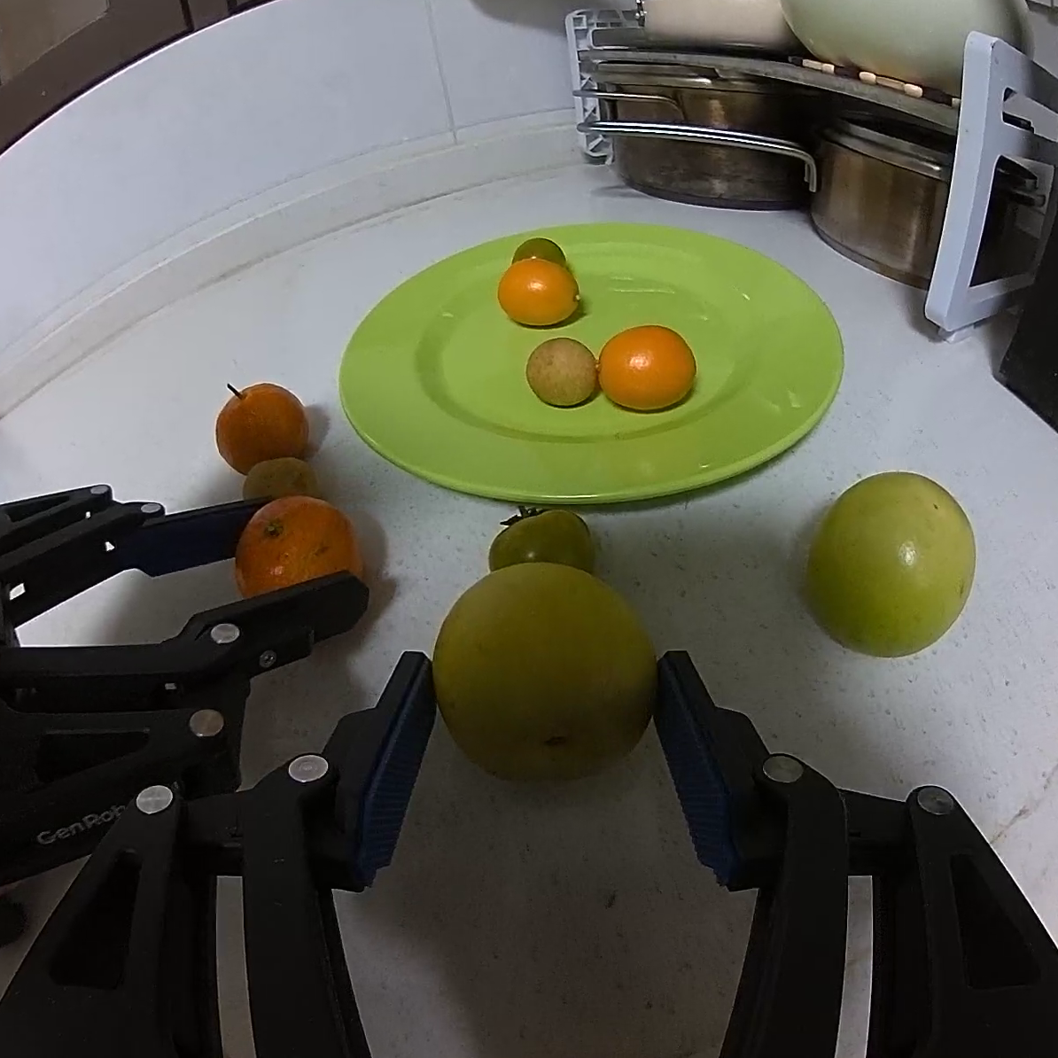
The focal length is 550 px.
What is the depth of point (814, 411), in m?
0.169
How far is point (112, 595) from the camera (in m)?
0.182
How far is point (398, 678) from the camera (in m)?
0.105
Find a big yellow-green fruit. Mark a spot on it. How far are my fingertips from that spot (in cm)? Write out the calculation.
Where the fingertips would meet: at (548, 666), depth ≈ 12.9 cm
Big yellow-green fruit: at (545, 668), depth ≈ 9.9 cm
Ahead = object depth - fingertip depth = 9.9 - 12.9 = -3.0 cm
Right of the fingertips ≈ -0.1 cm
Down from the fingertips ≈ -0.8 cm
Total distance = √(ahead² + right² + down²) = √((-3.0)² + (-0.1)² + (-0.8)²) = 3.1 cm
